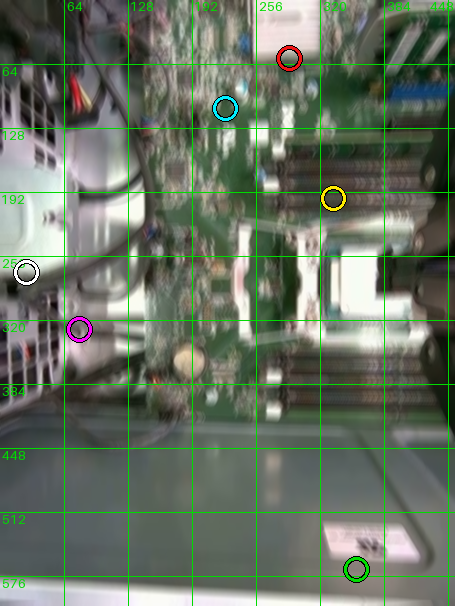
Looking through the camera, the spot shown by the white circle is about 16.6 centimeters away.
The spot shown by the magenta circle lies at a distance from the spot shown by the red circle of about 22.3 centimeters.
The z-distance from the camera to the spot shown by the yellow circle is 23.2 centimeters.
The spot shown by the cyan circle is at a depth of 23.7 centimeters.
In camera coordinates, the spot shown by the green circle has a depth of 12.0 centimeters.
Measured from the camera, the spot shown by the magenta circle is 26.3 centimeters away.
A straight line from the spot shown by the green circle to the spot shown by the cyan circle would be 24.5 centimeters long.
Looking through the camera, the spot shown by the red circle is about 22.5 centimeters away.
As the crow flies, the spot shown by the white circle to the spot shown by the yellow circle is 17.6 centimeters.
